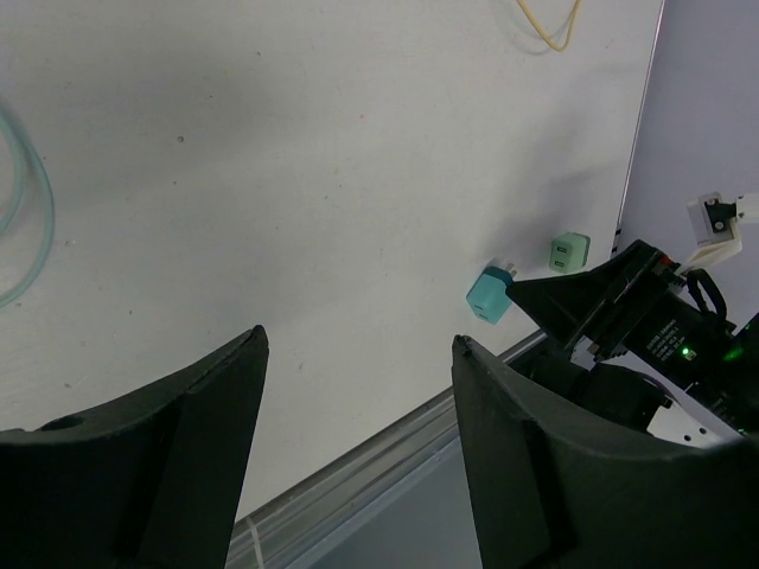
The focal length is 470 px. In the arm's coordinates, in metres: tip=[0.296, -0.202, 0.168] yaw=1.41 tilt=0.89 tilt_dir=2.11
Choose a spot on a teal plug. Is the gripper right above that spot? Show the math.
Teal plug: at (489, 301)
Going straight down, the gripper lands at: (176, 245)
Gap right in the image ≈ 0.282 m
Gap up in the image ≈ -0.104 m
Image right, in the arm's axes = (cos(yaw), sin(yaw)) = (cos(1.41), sin(1.41)) = (0.160, 0.987)
Image up, in the arm's axes = (-sin(yaw), cos(yaw)) = (-0.987, 0.160)
Move = gap right * image right + gap up * image up = 0.282 * (0.160, 0.987) + (-0.104) * (-0.987, 0.160) = (0.148, 0.262) m
New position = tip + move = (0.296, -0.202) + (0.148, 0.262) = (0.444, 0.060) m
Length of the move = sqrt(0.148^2 + 0.262^2) = 0.301 m
Lined up (within 0.02 m)? 0.301 >= 0.02, so no
